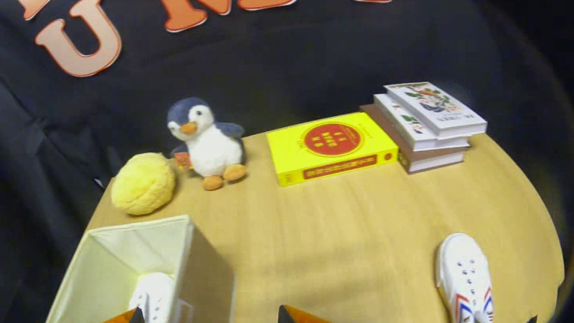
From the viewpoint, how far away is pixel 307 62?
0.708 m

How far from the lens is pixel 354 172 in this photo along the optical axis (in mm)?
545

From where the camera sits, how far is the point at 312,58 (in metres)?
0.701

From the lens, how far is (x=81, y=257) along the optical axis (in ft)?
0.820

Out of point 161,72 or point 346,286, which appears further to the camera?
point 161,72

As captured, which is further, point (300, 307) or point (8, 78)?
point (8, 78)

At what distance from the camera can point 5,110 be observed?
527 mm

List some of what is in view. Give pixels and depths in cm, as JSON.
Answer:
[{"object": "counter", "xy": [326, 245], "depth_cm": 40.3}, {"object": "storage box", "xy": [203, 319], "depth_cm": 22.9}, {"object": "plush penguin", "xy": [208, 142], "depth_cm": 54.0}, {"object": "sponge ball", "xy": [143, 183], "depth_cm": 49.1}, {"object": "boxed book", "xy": [330, 148], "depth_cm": 56.8}]

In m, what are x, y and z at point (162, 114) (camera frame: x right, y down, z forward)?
(-0.393, -0.194, 0.772)

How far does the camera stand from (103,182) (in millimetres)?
874

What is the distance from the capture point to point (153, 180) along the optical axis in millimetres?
505

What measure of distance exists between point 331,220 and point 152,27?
0.717 m

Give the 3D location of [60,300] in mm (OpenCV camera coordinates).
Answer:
(-274, 194, 184)

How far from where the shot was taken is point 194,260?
0.254 metres

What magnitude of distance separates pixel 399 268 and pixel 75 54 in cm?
103.8

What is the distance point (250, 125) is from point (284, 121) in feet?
0.357

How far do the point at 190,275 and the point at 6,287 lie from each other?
0.874 metres

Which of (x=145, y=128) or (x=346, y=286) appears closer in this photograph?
(x=346, y=286)
